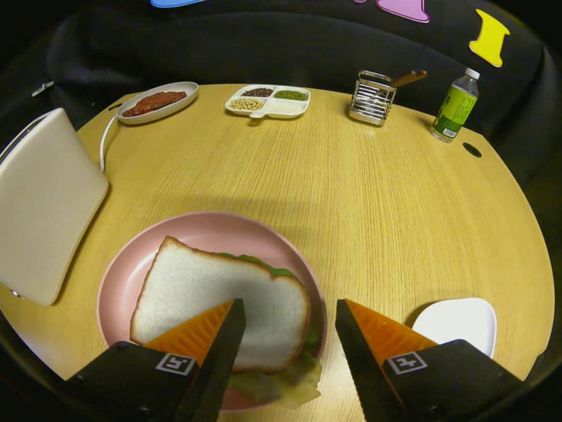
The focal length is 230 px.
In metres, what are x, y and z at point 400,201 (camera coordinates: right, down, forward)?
(0.154, -0.015, 0.268)

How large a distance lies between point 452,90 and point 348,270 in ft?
1.455

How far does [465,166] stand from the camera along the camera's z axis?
0.332m

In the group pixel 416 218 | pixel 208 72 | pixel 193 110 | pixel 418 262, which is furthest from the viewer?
pixel 208 72

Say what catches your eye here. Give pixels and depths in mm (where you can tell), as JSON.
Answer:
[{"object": "white cap", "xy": [473, 74]}, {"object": "brown wooden handle", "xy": [409, 78], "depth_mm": 256}, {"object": "round light wooden table", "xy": [386, 208], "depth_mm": 261}, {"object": "white sectioned tray", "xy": [268, 103], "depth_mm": 395}, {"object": "pink plate", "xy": [134, 271], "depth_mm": 186}, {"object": "bread slice", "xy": [218, 298]}]

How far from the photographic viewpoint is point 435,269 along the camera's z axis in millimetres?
207

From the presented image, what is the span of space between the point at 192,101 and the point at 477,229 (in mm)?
623

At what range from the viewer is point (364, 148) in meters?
0.337

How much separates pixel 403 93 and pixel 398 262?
0.561m

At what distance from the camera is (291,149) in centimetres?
32.7

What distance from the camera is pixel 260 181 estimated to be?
0.284 meters

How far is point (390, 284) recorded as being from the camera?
0.656 feet

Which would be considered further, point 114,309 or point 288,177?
point 288,177

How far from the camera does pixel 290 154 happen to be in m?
0.320

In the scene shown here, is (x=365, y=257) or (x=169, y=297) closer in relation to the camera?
(x=169, y=297)

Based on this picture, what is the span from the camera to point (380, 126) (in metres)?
0.389

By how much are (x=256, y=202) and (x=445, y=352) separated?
0.239 metres

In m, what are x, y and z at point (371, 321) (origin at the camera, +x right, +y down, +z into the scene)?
(0.050, 0.071, 0.107)
